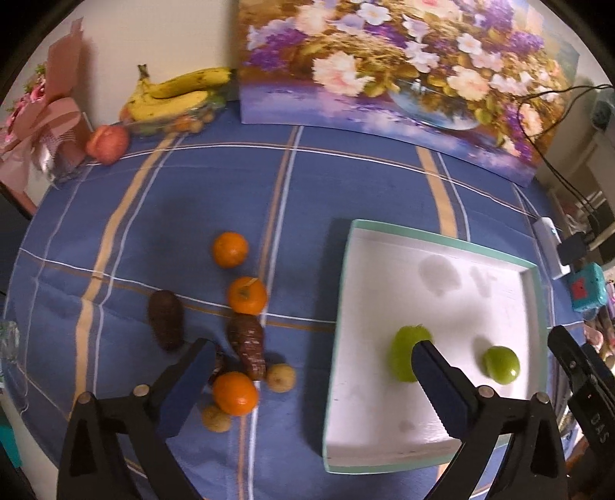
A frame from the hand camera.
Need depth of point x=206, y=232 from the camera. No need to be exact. 23 cm.
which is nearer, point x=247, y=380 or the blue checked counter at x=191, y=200 Point x=247, y=380.
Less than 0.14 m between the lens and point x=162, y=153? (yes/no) No.
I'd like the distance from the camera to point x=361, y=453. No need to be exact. 16 cm.
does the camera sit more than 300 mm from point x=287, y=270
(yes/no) No.
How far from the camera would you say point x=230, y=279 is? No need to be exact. 22 cm.
